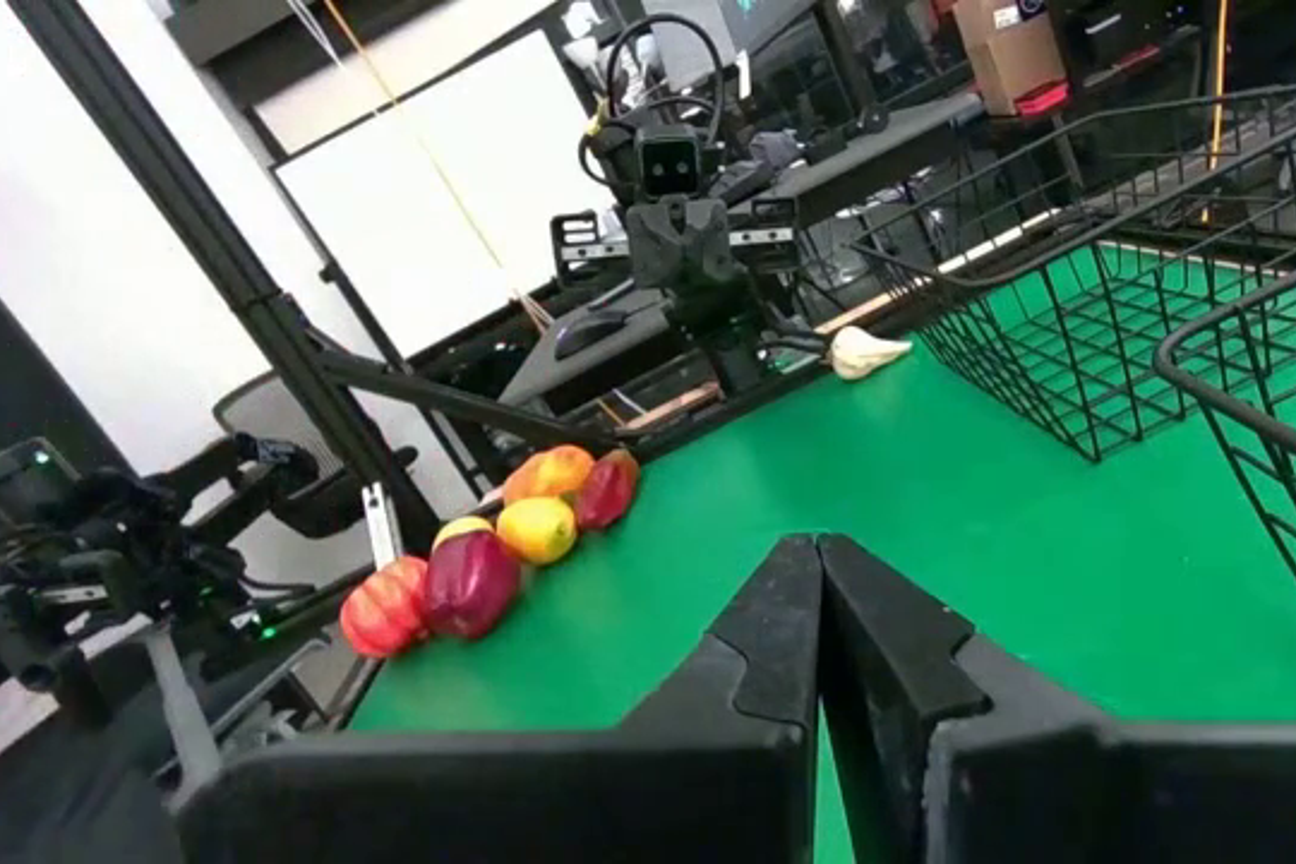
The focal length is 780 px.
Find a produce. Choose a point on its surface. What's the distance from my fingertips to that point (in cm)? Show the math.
Where the fingertips would meet: at (826, 566), depth ~ 10.9 cm
Produce: at (536, 524), depth ~ 65.5 cm
Ahead = object depth - fingertip depth = 65.5 - 10.9 = 54.6 cm
Right of the fingertips ~ -19.1 cm
Down from the fingertips ~ 5.8 cm
Straight-line distance = sqrt(ahead**2 + right**2 + down**2) = sqrt(54.6**2 + (-19.1)**2 + 5.8**2) = 58.1 cm
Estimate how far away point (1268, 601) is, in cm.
29.8
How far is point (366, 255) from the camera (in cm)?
323.2
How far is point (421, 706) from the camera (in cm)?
54.9
